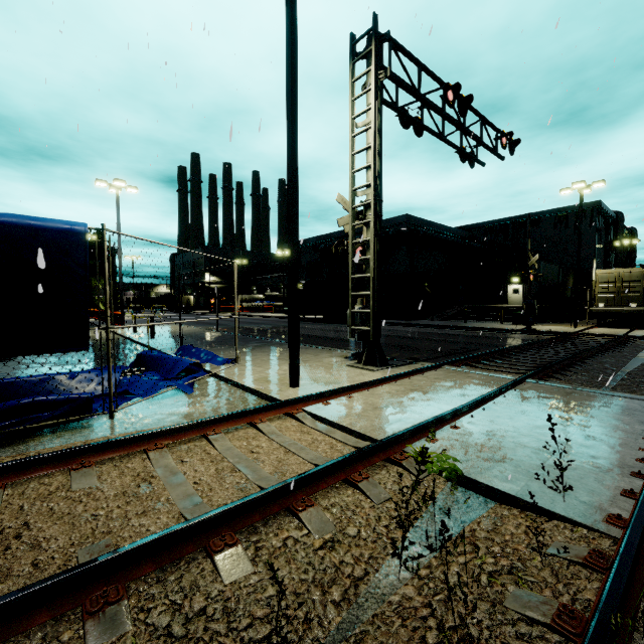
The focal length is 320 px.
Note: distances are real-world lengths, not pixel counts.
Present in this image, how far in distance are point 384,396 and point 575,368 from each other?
7053mm

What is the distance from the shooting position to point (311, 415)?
212 inches

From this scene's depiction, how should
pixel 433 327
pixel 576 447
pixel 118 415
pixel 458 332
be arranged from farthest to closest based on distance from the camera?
pixel 433 327
pixel 458 332
pixel 118 415
pixel 576 447

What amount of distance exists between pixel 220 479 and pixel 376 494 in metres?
1.65

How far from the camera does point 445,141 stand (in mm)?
11820

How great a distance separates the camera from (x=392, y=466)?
3.76 metres

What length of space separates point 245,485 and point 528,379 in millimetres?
6986

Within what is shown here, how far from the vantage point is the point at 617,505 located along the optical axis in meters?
2.90

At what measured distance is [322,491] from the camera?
10.6 feet

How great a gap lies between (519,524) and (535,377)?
622cm

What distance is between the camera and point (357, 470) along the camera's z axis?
137 inches

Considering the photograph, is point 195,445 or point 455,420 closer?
point 195,445

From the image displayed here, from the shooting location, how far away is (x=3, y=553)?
2373 mm

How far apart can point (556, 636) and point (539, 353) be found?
12917 millimetres

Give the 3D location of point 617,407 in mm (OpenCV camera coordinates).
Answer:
(5148, 1482, 5613)

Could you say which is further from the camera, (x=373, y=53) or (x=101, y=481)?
(x=373, y=53)

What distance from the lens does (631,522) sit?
7.84 feet

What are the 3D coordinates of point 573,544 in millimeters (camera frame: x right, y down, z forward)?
(1936, 1718, 2482)

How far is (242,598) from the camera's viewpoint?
2.07 meters

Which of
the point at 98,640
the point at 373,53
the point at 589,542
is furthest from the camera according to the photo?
the point at 373,53

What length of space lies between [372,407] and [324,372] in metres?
2.89

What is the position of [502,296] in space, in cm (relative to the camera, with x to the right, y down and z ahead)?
(2212, -314, 3944)

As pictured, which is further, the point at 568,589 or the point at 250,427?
the point at 250,427
